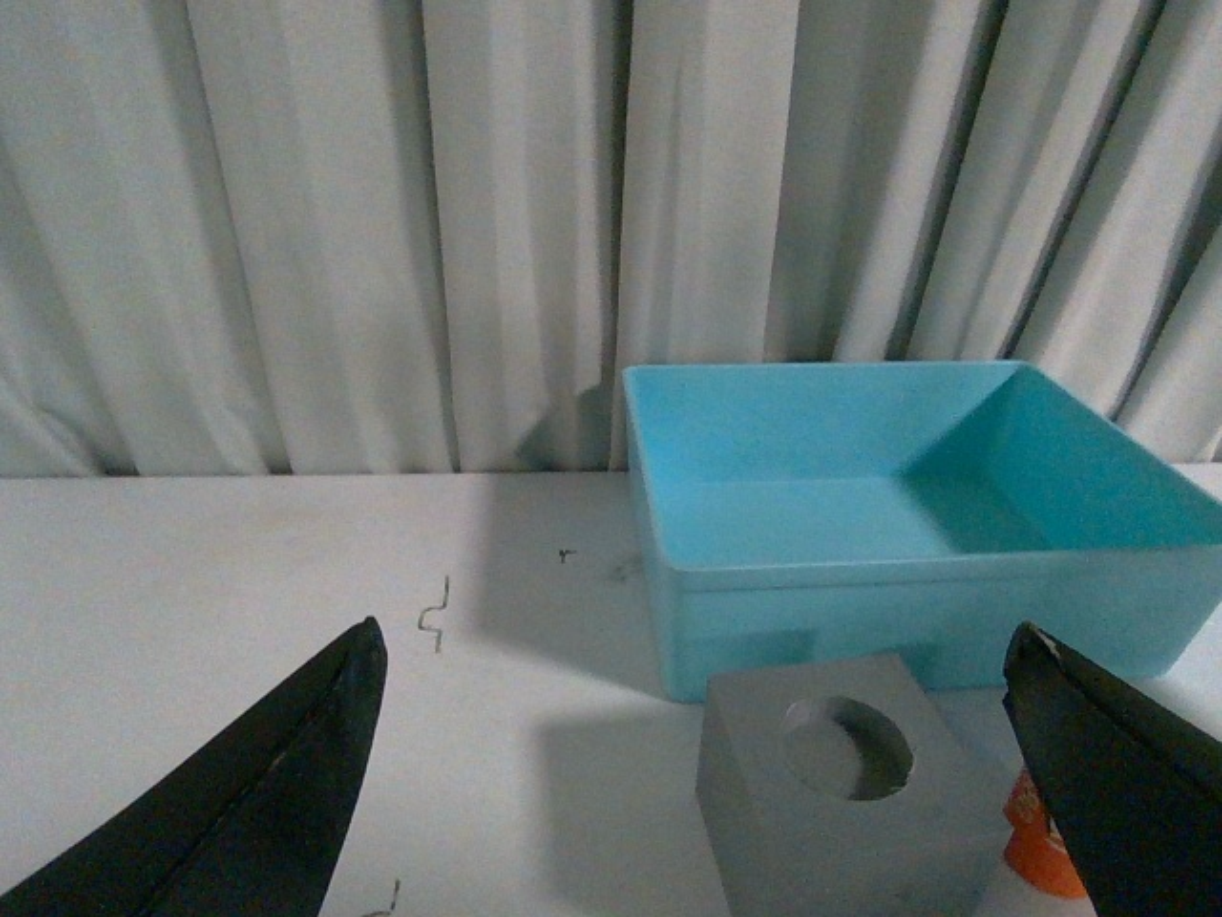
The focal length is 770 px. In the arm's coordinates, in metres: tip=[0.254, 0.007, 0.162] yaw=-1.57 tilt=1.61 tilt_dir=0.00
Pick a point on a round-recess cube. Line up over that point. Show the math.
Round-recess cube: at (842, 788)
Where the gripper would land: below the picture
Offset right in the picture: about 0.088 m
Offset up in the picture: about 0.121 m
Picture right, in the arm's axes = (cos(yaw), sin(yaw)) = (cos(-1.57), sin(-1.57)) = (0.001, -1.000)
Picture up, in the arm's axes = (-sin(yaw), cos(yaw)) = (1.000, 0.001)
Move = offset right * picture right + offset up * picture up = 0.088 * (0.001, -1.000) + 0.121 * (1.000, 0.001) = (0.121, -0.088) m
Target = tip + move = (0.254, 0.007) + (0.121, -0.088) = (0.375, -0.081) m
Length of the move = sqrt(0.121^2 + (-0.088)^2) = 0.150 m
Lined up to begin with (within 0.02 m)? 0.150 >= 0.02, so no
